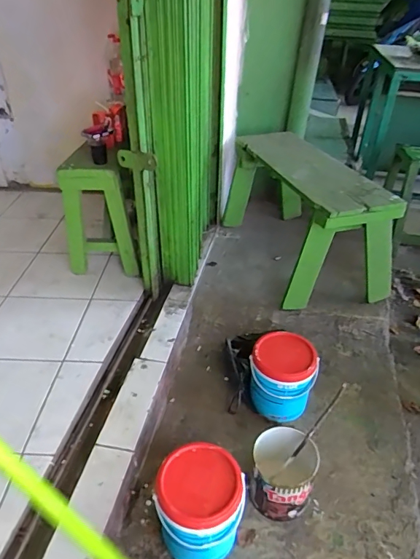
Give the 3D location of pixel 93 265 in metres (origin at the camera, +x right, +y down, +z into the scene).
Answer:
(-0.443, -0.054, 1.615)

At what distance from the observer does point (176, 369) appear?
4.392 feet

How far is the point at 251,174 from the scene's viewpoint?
6.007 feet

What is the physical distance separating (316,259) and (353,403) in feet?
1.50

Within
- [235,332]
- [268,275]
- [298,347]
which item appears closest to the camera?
[298,347]

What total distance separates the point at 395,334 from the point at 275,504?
86.8 centimetres

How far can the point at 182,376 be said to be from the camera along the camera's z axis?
1323mm

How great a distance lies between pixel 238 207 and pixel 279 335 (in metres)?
0.89

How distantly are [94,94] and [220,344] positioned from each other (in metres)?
1.27

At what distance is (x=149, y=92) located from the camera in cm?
117.9

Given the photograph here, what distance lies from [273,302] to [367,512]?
0.70 metres

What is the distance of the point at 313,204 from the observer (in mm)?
1304

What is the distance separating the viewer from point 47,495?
47.4 cm

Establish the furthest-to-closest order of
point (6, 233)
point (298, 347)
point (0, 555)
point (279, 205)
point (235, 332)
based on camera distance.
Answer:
1. point (279, 205)
2. point (6, 233)
3. point (235, 332)
4. point (298, 347)
5. point (0, 555)

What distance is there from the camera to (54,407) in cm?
110.6

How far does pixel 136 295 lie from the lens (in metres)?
1.50

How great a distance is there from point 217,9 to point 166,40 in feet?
1.48

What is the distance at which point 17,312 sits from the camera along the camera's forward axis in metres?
1.41

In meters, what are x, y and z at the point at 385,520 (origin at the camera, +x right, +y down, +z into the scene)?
(0.415, 0.572, 1.002)

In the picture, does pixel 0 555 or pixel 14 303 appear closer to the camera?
pixel 0 555

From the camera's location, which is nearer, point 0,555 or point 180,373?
point 0,555

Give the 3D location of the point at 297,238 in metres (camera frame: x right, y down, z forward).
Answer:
(0.357, -0.169, 1.738)

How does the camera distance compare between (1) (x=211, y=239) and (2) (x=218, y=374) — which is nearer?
(2) (x=218, y=374)
